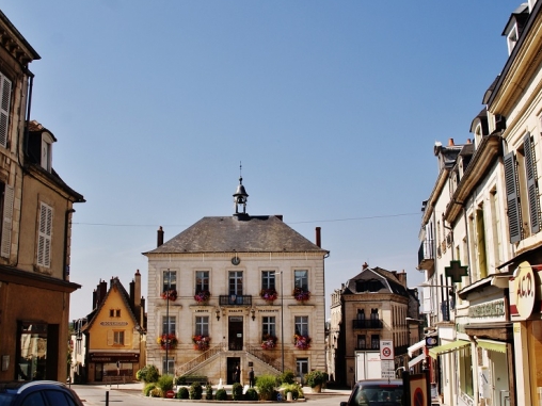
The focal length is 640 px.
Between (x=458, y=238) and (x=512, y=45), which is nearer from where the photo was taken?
(x=512, y=45)

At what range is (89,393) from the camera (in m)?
37.7

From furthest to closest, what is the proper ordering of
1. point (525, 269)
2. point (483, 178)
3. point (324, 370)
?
1. point (324, 370)
2. point (483, 178)
3. point (525, 269)

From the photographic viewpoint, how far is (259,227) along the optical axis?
51501mm

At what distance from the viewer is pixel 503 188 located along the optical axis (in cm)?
1437

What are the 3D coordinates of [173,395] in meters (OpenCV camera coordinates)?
(-5.43, 10.74, 35.34)

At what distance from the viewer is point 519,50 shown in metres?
12.0

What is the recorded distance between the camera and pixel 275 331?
4771cm

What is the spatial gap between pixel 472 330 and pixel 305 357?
30.3m

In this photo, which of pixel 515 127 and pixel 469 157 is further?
pixel 469 157

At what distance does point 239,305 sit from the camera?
157 feet

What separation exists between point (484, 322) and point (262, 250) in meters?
32.6

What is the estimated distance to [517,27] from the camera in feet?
45.1

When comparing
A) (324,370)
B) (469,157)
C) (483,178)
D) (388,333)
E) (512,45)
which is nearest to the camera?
(512,45)

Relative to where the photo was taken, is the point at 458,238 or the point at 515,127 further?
the point at 458,238

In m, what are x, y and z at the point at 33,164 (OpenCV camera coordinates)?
(-6.18, -1.00, 16.42)

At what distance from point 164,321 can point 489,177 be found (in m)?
35.6

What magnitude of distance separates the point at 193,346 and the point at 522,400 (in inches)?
1435

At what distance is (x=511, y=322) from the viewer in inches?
542

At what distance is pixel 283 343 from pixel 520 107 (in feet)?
121

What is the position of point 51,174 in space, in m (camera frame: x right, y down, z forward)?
(-6.40, -0.84, 18.43)

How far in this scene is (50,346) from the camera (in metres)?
17.9

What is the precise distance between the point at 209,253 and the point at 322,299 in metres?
9.27
